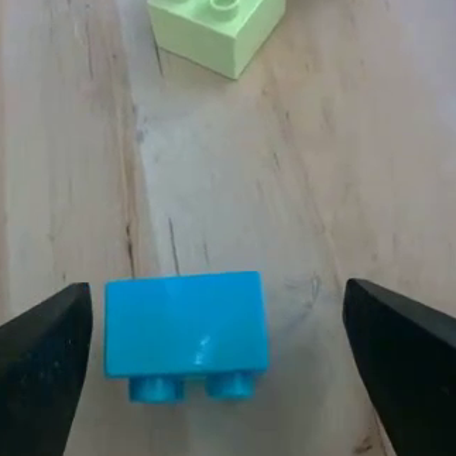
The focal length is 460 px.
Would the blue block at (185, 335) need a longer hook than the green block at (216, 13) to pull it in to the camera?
no

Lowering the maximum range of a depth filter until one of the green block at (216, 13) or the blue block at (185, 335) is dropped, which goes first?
the green block

